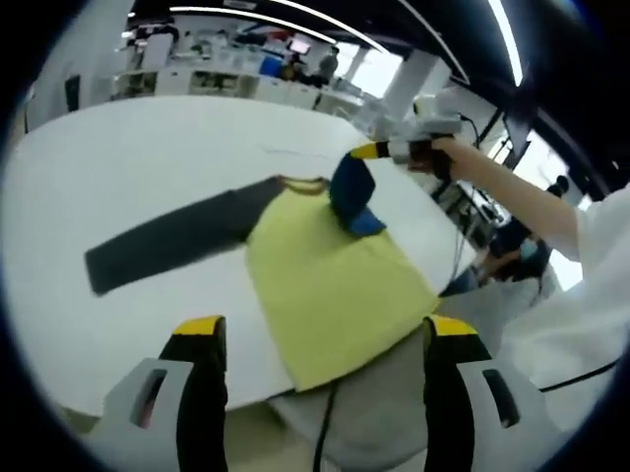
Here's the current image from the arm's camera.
The blue sleeve at column 352, row 197: less than 50cm from camera? Write 1 for yes and 0 for no. 1
The surface at column 330, row 344: less than 10cm from camera? Write 1 for yes and 0 for no. 0
The surface at column 438, row 102: less than 10cm from camera? Write 1 for yes and 0 for no. 0
The surface at column 341, row 336: less than 50cm from camera? Write 1 for yes and 0 for no. 1
The surface at column 422, row 74: less than 500cm from camera? Write 1 for yes and 0 for no. 1
The surface at column 414, row 89: less than 200cm from camera? Write 1 for yes and 0 for no. 0
From where this photo was taken, how far away is the surface at column 388, row 294? In cm, please. 37.9
